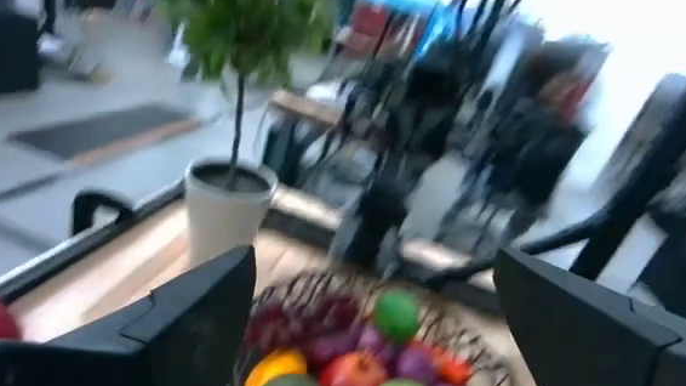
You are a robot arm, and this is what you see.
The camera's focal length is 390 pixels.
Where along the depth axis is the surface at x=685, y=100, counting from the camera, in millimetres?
about 549 mm
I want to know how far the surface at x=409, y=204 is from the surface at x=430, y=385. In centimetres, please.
about 33.5 cm
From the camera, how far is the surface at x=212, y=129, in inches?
about 137.7 in
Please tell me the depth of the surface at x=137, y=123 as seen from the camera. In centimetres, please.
about 314.8 cm
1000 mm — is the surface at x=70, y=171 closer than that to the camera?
nope
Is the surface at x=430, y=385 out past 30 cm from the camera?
yep
